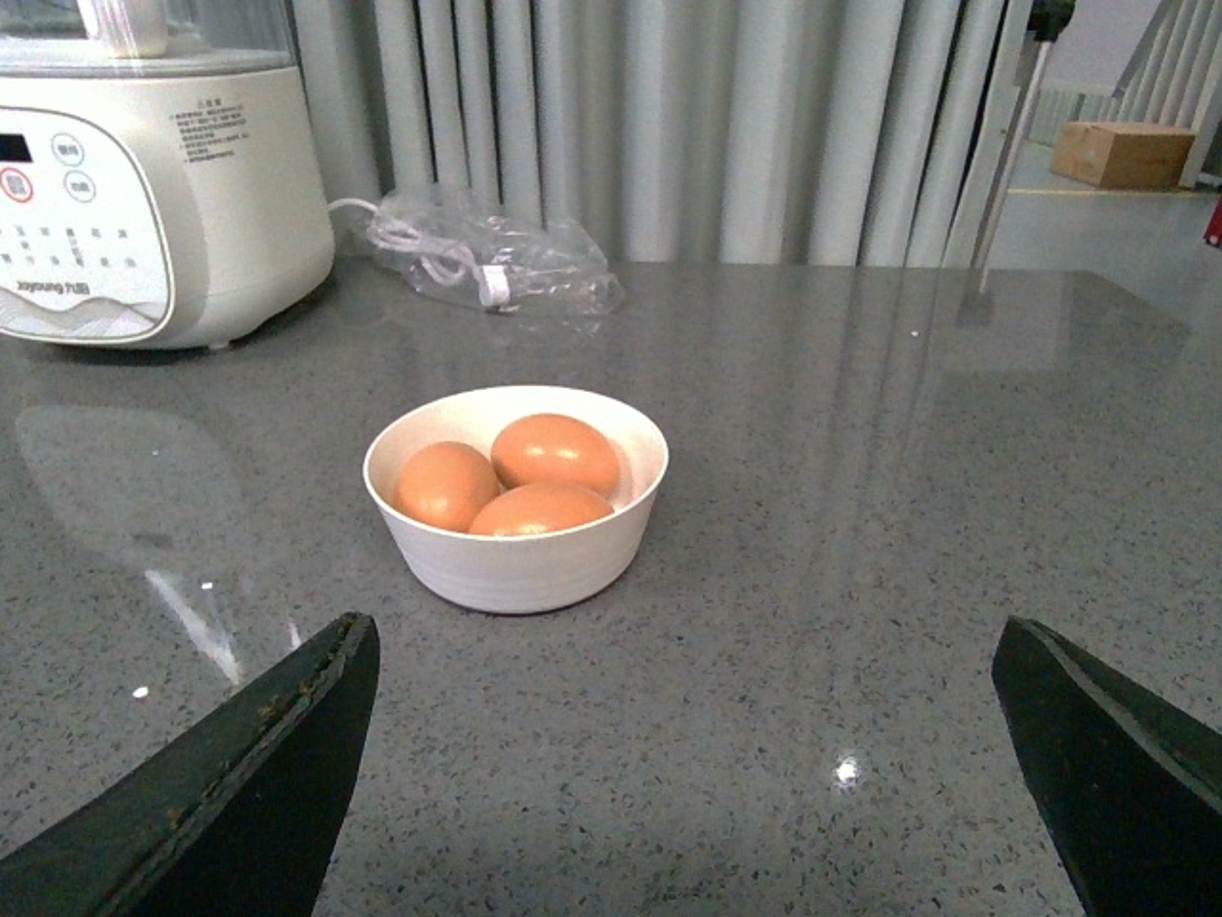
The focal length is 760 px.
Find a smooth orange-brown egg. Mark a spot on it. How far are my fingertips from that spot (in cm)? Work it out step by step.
Where the fingertips would meet: pixel (672, 638), depth: about 10.0 cm
Smooth orange-brown egg: pixel (541, 507), depth: about 27.4 cm
Ahead = object depth - fingertip depth = 27.4 - 10.0 = 17.4 cm
Right of the fingertips: about -3.3 cm
Down from the fingertips: about -0.8 cm
Distance = sqrt(ahead^2 + right^2 + down^2) = sqrt(17.4^2 + (-3.3)^2 + (-0.8)^2) = 17.7 cm
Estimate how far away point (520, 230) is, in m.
0.614
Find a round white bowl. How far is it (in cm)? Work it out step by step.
Position in the image: (527, 574)
Opposite edges: (375, 500), (652, 500)
Size in the image = 652 - 375 = 277 px
Actual size: about 10.5 cm
Distance from the camera = focal length * actual size / size in the image = 760 * 10.5 / 277 = 28.8 cm
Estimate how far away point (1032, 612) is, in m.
0.292
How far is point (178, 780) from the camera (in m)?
0.067
